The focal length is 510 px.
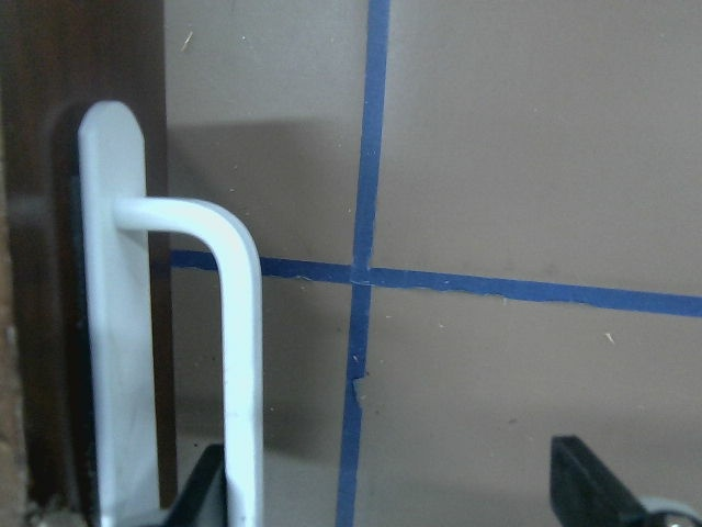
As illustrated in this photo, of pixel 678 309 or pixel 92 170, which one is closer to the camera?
pixel 92 170

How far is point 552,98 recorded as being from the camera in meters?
0.24

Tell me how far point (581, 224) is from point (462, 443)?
0.408 feet

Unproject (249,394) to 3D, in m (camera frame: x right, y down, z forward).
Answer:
(-0.027, 0.033, 0.132)

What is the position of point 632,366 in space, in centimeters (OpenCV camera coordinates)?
(13.6, 4.9, 24.7)

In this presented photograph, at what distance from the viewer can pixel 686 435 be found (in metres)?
0.25

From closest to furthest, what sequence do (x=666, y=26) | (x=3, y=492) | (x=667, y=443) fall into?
(x=3, y=492) < (x=666, y=26) < (x=667, y=443)

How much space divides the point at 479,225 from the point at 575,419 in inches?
4.27

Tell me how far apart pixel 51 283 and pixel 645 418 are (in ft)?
0.85

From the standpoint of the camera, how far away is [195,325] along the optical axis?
0.27 meters

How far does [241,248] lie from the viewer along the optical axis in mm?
132

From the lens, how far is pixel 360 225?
255mm

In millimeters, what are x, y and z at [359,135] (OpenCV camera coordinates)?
(3, -64, 250)

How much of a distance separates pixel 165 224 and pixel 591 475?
0.400ft

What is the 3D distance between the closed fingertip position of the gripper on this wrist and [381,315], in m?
0.10

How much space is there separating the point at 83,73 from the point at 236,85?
0.14m

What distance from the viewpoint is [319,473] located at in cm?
27.5

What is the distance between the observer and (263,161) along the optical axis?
0.846 feet

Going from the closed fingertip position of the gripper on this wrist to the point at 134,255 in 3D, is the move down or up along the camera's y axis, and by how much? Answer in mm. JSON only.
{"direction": "up", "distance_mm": 60}

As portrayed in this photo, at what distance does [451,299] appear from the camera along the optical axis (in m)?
0.25

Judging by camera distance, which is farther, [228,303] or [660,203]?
[660,203]

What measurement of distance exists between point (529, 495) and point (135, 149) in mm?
246

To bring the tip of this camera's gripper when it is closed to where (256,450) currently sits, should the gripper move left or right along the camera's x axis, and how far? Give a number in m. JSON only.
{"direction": "left", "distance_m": 0.037}

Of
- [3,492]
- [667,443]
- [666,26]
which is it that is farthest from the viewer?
[667,443]

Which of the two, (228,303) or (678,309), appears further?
(678,309)

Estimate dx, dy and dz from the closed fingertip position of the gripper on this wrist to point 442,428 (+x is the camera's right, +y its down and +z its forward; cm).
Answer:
(3.4, 2.6, 10.3)

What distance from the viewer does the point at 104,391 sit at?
0.420 feet
